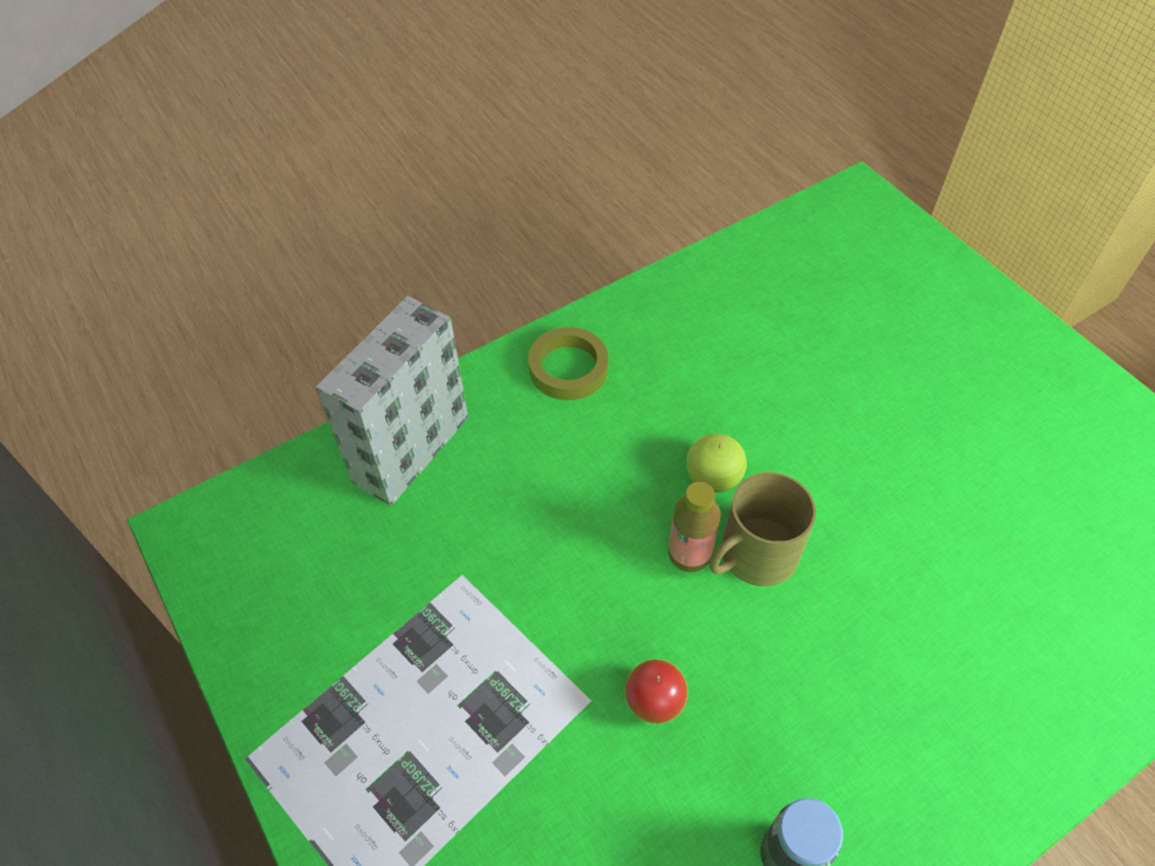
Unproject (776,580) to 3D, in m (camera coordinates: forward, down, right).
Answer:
(1.089, 0.168, 0.226)

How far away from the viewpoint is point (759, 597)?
42.93 inches

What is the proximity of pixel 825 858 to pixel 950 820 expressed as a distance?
196 mm

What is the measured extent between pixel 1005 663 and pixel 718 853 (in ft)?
1.246

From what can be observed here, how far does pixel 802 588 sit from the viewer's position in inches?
43.15

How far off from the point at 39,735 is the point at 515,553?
1.833 ft

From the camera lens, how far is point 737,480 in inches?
44.77

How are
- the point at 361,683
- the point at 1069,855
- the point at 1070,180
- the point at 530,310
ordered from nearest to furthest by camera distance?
the point at 361,683
the point at 1069,855
the point at 1070,180
the point at 530,310

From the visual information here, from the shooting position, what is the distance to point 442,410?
116.5 cm

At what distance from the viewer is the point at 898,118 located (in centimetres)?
276.5

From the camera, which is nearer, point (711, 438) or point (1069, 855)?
point (711, 438)

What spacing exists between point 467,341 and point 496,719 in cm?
140.0

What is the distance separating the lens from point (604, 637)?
1.064 m

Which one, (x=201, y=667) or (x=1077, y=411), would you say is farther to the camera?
(x=1077, y=411)

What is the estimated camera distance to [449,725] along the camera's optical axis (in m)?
1.009

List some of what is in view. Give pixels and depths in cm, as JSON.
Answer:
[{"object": "mug", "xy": [768, 519], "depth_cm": 114.1}]

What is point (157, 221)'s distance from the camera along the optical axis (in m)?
2.547

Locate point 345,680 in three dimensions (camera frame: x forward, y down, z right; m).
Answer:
(1.038, 0.268, -0.252)
